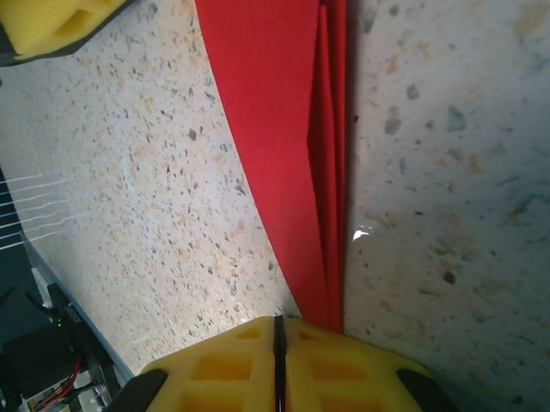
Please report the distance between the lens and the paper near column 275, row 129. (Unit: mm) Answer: 71mm.
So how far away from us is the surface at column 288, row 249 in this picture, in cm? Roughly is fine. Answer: 8cm.
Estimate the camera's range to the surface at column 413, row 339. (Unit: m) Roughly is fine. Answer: 0.06m.
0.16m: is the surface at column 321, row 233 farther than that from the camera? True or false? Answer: False.
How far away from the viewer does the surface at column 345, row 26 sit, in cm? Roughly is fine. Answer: 6cm.
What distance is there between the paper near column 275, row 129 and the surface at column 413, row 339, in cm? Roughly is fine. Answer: 5cm.
